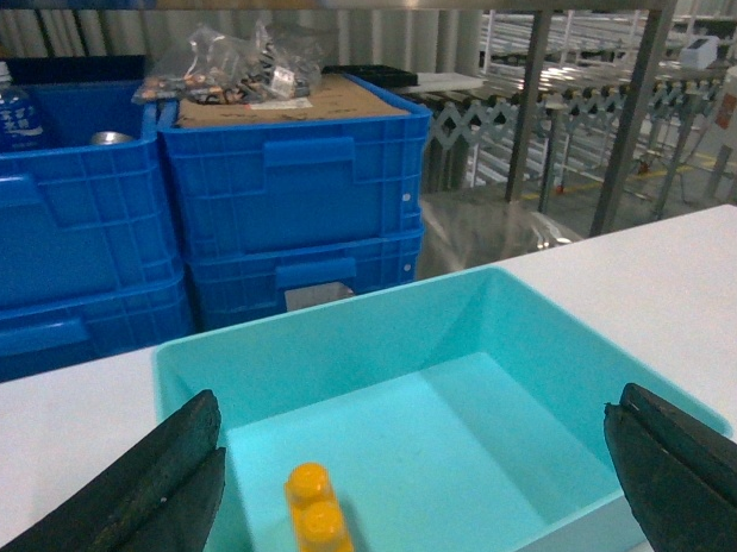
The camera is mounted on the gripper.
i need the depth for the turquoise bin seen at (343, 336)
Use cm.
42.1 centimetres
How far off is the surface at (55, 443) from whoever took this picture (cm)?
41.1 centimetres
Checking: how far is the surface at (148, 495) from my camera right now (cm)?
7.8 centimetres
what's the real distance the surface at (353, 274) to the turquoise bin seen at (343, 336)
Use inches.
9.0 inches
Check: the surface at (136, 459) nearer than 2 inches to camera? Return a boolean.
false
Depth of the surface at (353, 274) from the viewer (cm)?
64.2 centimetres
